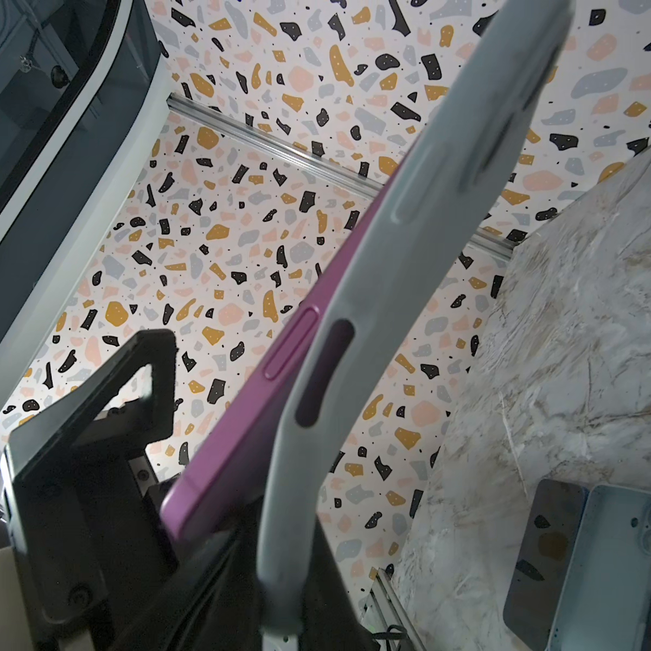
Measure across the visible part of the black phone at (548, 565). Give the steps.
Real span ≈ 5.2 cm
Edge pixels: (517, 557), (566, 570)
Span in the image = √((566 − 517)² + (570 − 557)²) = 51 px
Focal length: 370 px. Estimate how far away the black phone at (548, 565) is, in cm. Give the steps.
Distance = focal length × real span ÷ span in the image = 370 × 5.2 ÷ 51 = 37.7 cm
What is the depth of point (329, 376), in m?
0.073
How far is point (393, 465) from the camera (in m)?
0.797
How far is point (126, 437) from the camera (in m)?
0.167
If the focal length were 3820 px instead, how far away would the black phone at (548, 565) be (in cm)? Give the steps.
Distance = focal length × real span ÷ span in the image = 3820 × 5.2 ÷ 51 = 389.5 cm
